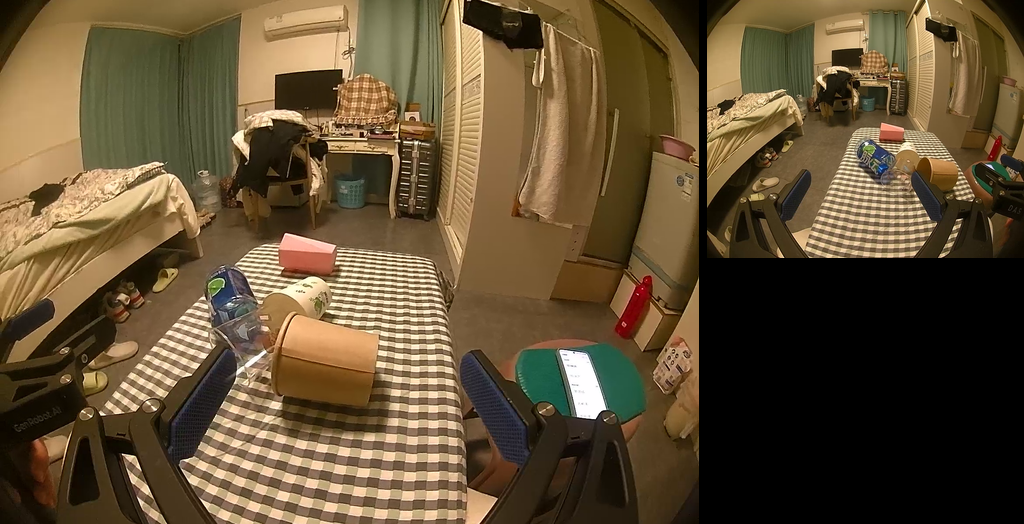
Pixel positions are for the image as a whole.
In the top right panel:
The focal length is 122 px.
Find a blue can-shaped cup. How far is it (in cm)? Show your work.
Location: (874, 155)
Edge pixels: (865, 164), (880, 146)
Apparent span = sqrt((880 - 865)**2 + (164 - 146)**2) = 23 px
Physical span ~ 6.0 cm
Distance = focal length * physical span / apparent span = 122 * 6.0 / 23 = 31.8 cm
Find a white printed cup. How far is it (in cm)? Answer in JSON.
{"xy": [907, 152], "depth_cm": 29.3}
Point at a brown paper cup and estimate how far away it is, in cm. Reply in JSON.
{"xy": [938, 172], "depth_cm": 20.2}
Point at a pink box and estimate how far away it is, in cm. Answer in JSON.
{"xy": [891, 135], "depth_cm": 45.3}
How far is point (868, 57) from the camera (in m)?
2.16
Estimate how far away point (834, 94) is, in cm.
151.5
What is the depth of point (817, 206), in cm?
68.4
